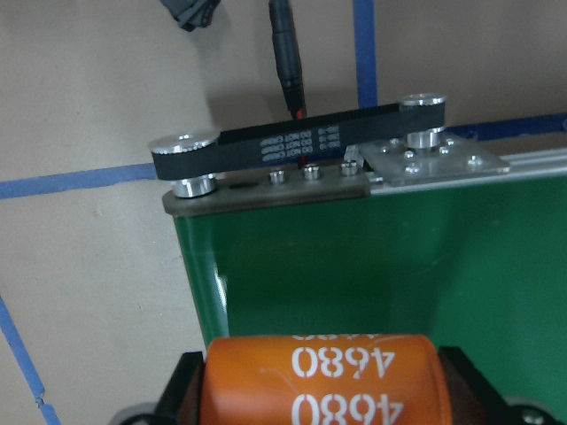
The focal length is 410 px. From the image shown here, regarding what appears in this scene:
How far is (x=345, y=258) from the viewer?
0.17m

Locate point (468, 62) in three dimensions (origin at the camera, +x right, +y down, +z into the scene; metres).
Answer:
(0.092, -0.077, 0.207)

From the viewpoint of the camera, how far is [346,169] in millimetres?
161

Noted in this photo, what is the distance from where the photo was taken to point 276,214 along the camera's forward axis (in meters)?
0.16

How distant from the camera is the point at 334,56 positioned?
204 mm

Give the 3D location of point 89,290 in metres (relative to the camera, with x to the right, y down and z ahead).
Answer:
(-0.123, 0.048, 0.257)

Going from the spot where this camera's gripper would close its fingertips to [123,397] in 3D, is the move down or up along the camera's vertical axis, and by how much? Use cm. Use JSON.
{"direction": "down", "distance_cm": 7.3}

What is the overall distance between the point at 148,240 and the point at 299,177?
0.12 m

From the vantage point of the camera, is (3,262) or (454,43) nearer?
(454,43)

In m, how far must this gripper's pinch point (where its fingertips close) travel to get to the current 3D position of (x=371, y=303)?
0.04

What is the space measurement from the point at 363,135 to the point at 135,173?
0.13 m

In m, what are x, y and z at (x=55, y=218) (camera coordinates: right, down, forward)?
(-0.133, 0.002, 0.237)

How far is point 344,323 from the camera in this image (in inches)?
7.15

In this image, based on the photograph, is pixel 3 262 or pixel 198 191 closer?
pixel 198 191

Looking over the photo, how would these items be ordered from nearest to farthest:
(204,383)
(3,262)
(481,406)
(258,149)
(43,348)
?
1. (481,406)
2. (204,383)
3. (258,149)
4. (3,262)
5. (43,348)

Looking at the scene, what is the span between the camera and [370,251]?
0.547ft

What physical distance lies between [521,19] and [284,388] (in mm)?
202

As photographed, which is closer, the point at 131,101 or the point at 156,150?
the point at 156,150

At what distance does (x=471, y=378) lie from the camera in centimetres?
12.2

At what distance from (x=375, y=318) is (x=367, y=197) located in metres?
0.06

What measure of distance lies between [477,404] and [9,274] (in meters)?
0.26

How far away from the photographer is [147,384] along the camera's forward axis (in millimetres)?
288

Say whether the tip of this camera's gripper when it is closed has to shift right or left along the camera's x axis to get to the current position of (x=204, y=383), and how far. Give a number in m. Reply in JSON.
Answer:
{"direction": "left", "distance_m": 0.039}

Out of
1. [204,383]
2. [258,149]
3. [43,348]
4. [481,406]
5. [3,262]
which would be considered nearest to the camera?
[481,406]

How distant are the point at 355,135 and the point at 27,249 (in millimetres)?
205

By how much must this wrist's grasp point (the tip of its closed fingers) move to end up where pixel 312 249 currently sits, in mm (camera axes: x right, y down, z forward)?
(-2, -43, 5)

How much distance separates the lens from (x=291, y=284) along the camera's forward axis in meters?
0.17
